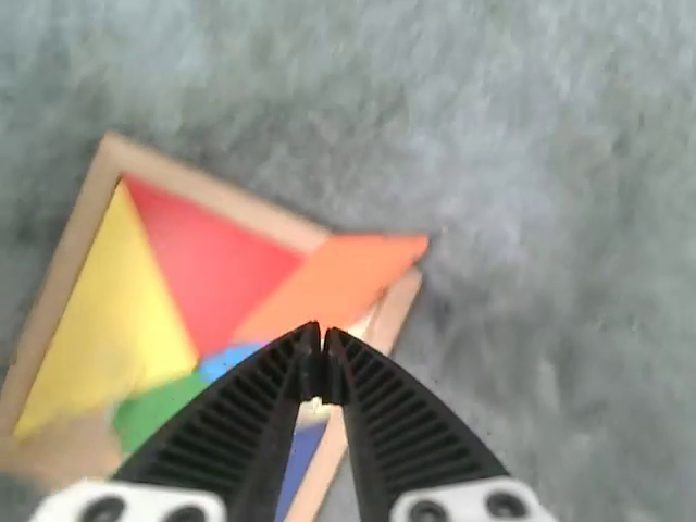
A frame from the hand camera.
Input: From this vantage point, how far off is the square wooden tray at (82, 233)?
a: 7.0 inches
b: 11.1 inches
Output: a
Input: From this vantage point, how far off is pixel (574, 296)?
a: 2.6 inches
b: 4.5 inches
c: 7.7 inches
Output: c
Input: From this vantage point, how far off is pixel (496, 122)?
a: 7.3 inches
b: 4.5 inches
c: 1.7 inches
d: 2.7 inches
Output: a
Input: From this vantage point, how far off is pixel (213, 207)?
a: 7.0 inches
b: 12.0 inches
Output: a
